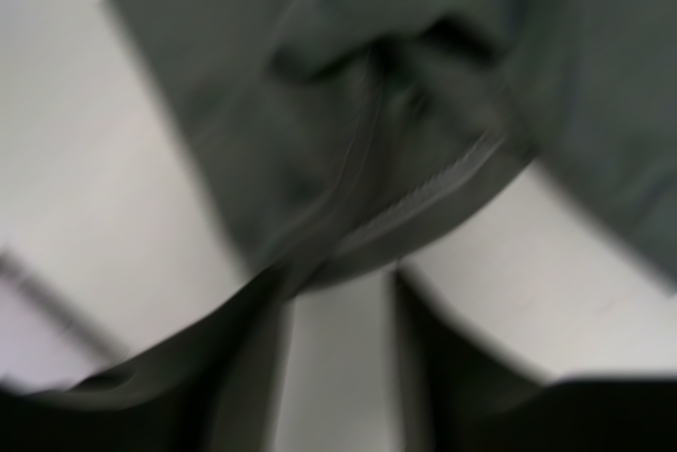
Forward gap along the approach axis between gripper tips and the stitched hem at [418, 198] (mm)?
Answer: 31
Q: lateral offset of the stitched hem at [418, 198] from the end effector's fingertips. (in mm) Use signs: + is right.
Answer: +24
